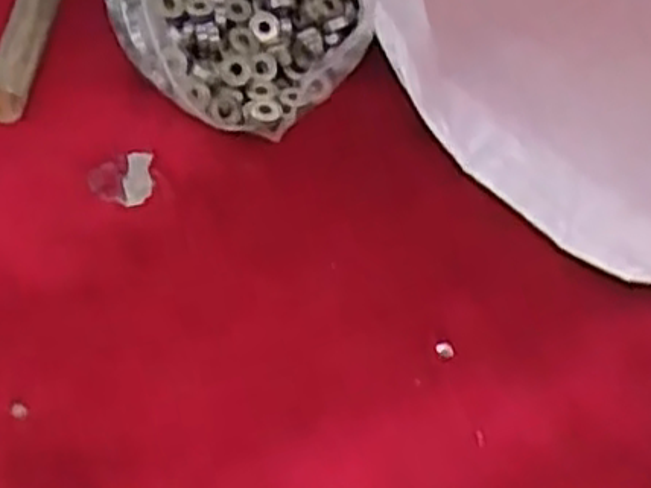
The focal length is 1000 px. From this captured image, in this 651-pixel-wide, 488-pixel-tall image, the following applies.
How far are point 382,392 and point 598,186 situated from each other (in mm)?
216

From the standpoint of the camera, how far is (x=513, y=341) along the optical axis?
557 mm

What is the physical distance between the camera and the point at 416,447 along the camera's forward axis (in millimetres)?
498

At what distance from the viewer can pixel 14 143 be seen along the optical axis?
638mm

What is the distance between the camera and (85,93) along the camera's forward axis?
679 mm

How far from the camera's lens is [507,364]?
548mm

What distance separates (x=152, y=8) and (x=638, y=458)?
16.12 inches

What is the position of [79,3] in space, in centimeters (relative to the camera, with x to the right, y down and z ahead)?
(-18.2, -17.7, 74.4)

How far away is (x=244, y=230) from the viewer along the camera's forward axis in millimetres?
585

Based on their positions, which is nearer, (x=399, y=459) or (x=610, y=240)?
(x=399, y=459)

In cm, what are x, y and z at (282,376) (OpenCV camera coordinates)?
(-2.3, 6.9, 51.9)

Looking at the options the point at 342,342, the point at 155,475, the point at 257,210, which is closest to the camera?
the point at 155,475

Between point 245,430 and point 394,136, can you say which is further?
point 394,136

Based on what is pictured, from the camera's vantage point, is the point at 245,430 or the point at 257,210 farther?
the point at 257,210

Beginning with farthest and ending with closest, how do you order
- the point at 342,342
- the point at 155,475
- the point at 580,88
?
the point at 580,88 > the point at 342,342 > the point at 155,475

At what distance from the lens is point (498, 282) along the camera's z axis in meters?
0.584

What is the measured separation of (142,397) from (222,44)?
0.906ft

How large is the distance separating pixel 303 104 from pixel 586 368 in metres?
0.253

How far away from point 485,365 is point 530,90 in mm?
215

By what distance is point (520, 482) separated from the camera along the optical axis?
49.6 cm

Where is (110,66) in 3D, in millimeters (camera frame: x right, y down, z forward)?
(-151, -124, 701)

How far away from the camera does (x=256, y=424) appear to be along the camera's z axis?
49.6 centimetres

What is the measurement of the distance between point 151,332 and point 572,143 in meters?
0.302
